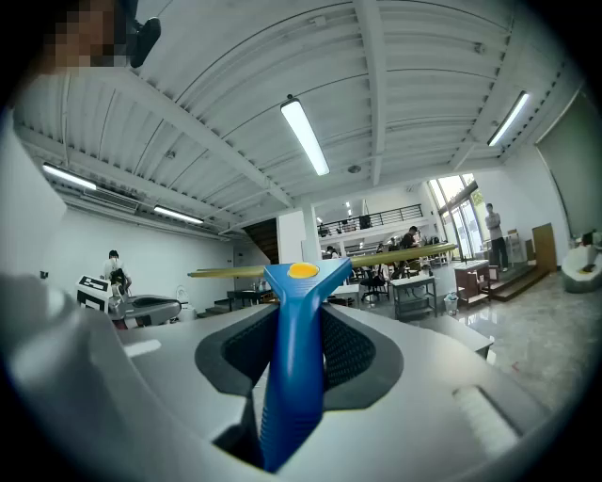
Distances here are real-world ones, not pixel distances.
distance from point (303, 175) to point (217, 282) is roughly 480.3 centimetres
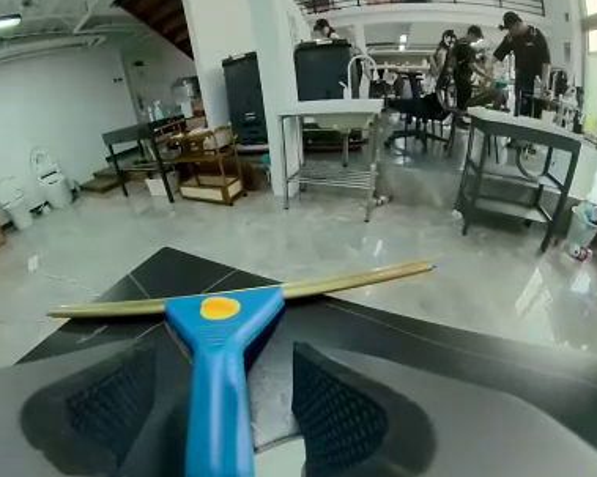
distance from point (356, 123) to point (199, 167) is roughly 179.7 centimetres
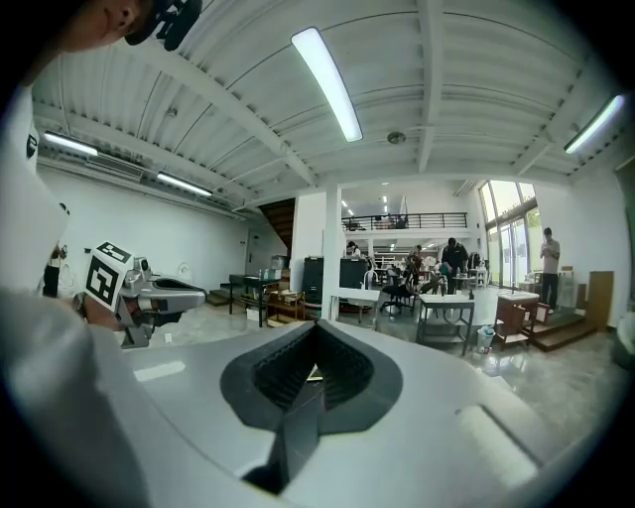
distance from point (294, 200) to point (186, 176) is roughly 267.6 centimetres
